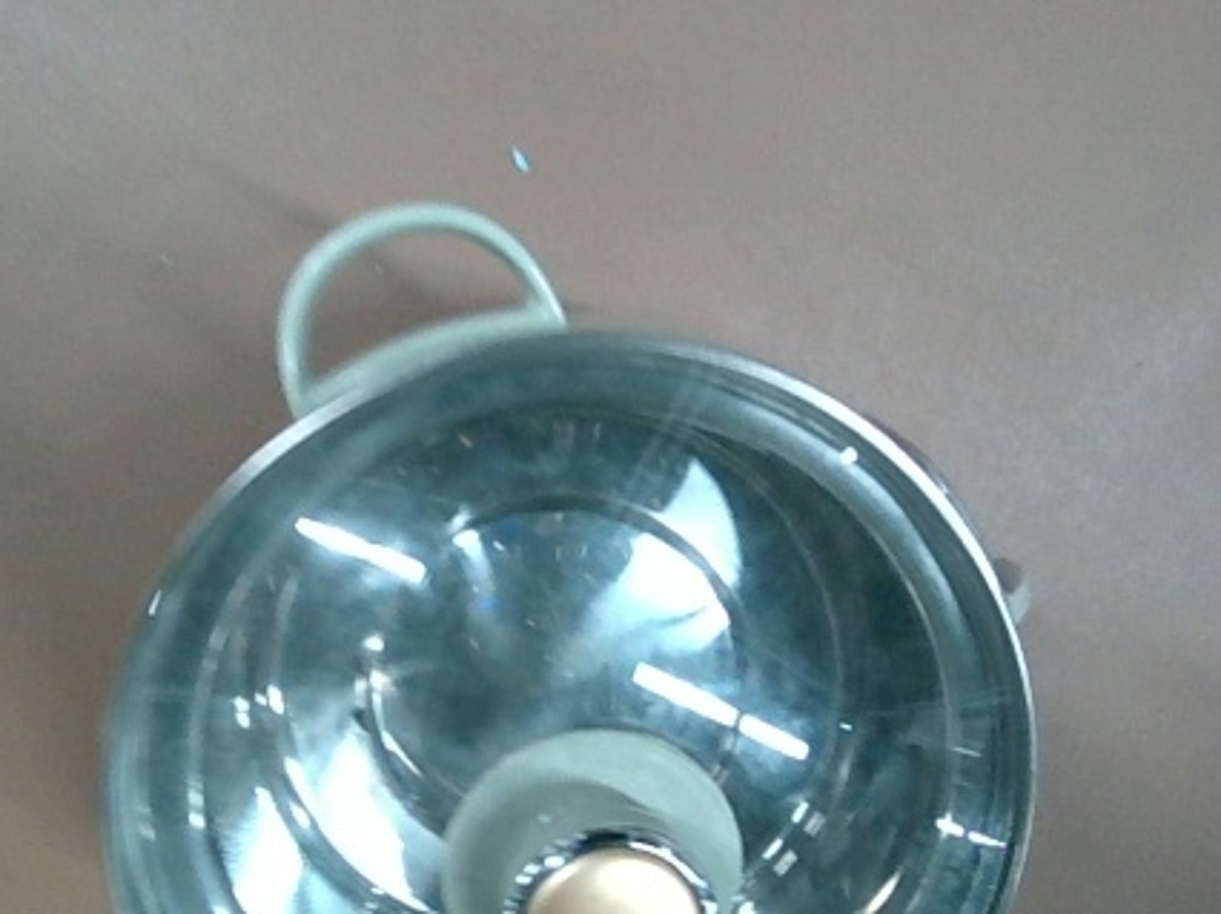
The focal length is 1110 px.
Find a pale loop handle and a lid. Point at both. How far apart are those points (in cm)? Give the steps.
Pale loop handle: at (405, 219), depth ≈ 37.7 cm
Lid: at (583, 548), depth ≈ 36.8 cm
Offset across the image ≈ 12.7 cm
Depth offset = 37.7 − 36.8 = 0.9 cm
Straight-line distance = √(offset across the image² + depth offset²) = √(12.7² + 0.9²) = 12.7 cm
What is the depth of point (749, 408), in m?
0.264
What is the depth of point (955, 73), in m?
0.373
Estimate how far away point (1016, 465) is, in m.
0.404
